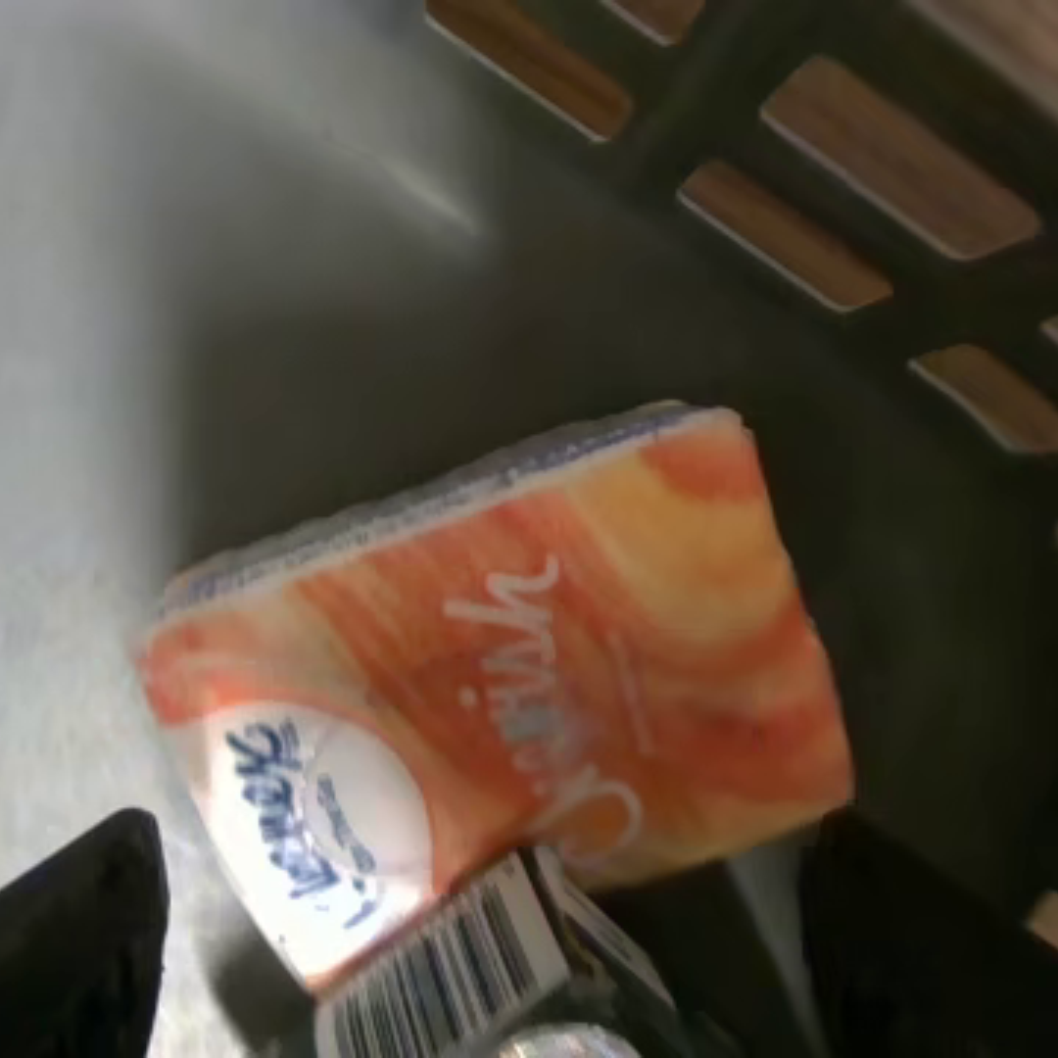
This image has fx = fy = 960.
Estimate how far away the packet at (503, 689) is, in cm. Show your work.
Physical size ≈ 6.9 cm
Edges: (193, 796), (793, 590)
Apparent size = sqrt((793 - 193)^2 + (796 - 590)^2) = 634 px
Distance = focal length * physical size / apparent size = 960 * 6.9 / 634 = 10.4 cm
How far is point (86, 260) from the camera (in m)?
0.12
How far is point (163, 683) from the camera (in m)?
0.10
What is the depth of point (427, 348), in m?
0.13
